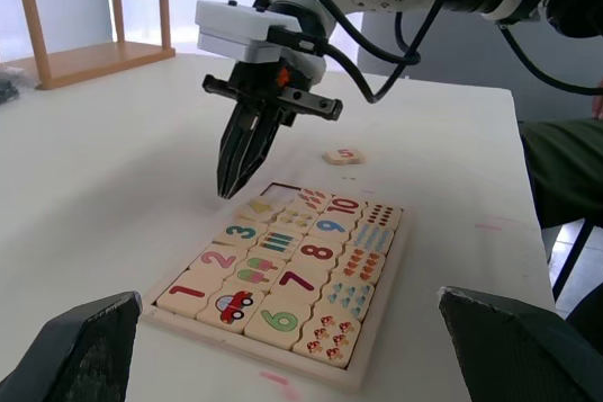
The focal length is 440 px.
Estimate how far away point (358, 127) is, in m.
0.53
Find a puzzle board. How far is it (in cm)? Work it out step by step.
Position in the image: (286, 287)
Edge pixels: (203, 241), (386, 302)
Apparent size = sqrt((386 - 203)^2 + (302 - 241)^2) = 193 px
True size ≈ 12.6 cm
Depth = focal length * true size / apparent size = 440 * 12.6 / 193 = 28.7 cm
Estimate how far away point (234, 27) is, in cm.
25.2
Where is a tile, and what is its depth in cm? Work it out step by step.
Position in the image: (276, 323)
Edge pixels: (255, 313), (301, 328)
Apparent size = sqrt((301 - 255)^2 + (328 - 313)^2) = 48 px
True size ≈ 2.6 cm
Depth = focal length * true size / apparent size = 440 * 2.6 / 48 = 23.8 cm
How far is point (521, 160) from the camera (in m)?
0.46
